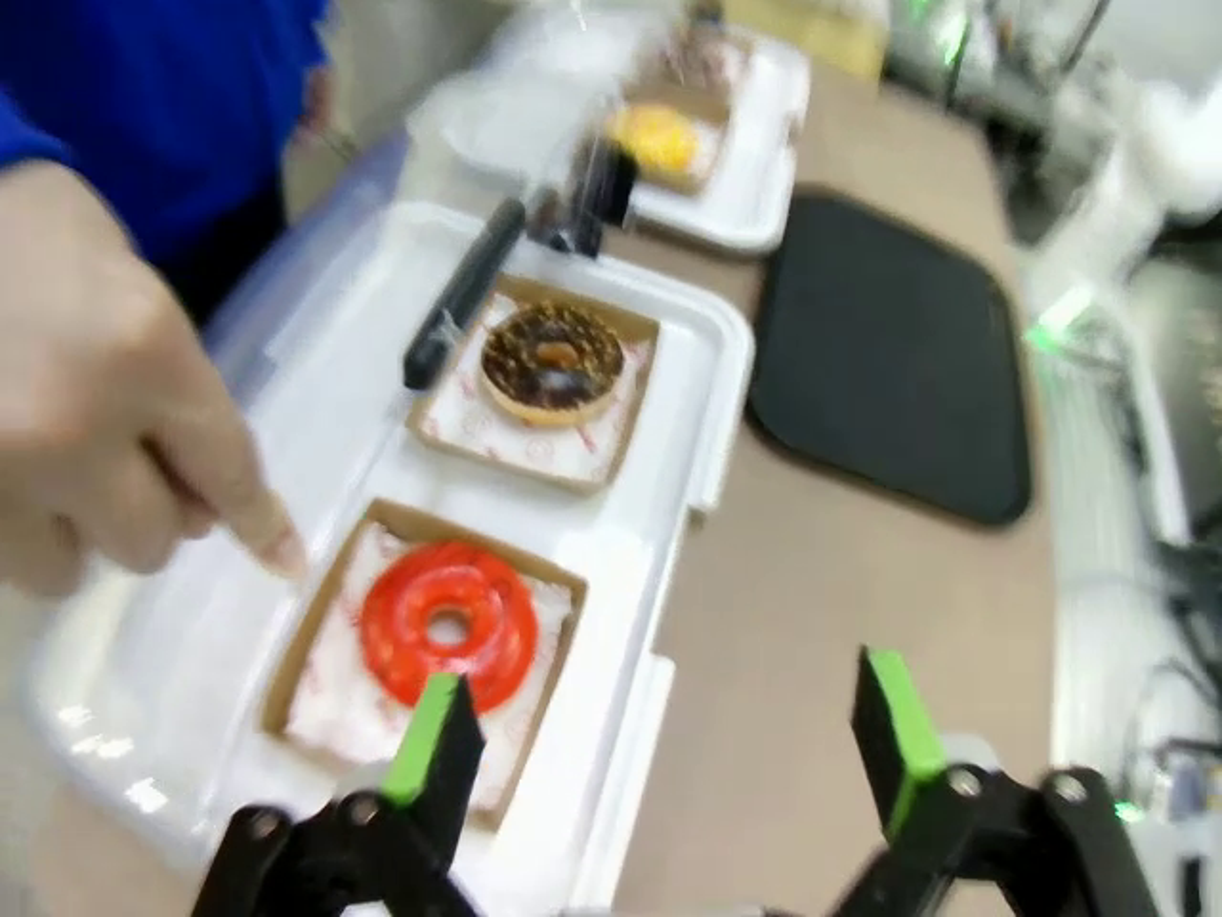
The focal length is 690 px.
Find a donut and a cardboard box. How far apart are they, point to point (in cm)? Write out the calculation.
Donut: pixel (455, 581), depth ≈ 34.0 cm
Cardboard box: pixel (409, 524), depth ≈ 36.4 cm
Offset in the image plane ≈ 4.1 cm
Depth offset = 36.4 − 34.0 = 2.4 cm
Total distance = √(offset in the image plane² + depth offset²) = √(4.1² + 2.4²) = 4.8 cm
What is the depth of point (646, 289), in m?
0.500
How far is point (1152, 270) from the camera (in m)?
0.811
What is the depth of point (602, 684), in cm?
36.3
